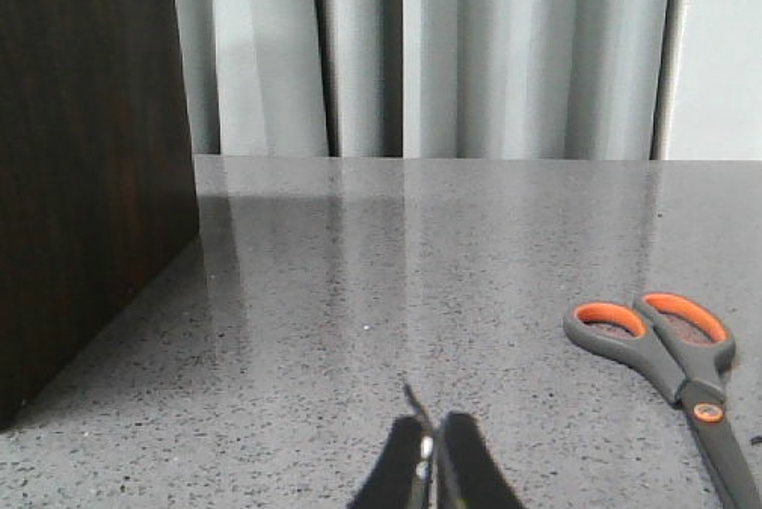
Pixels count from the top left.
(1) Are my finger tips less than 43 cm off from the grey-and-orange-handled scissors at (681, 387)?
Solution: Yep.
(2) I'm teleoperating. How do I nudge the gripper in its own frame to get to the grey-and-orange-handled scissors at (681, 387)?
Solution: Right by 10.5 cm, down by 8.9 cm and forward by 17.8 cm.
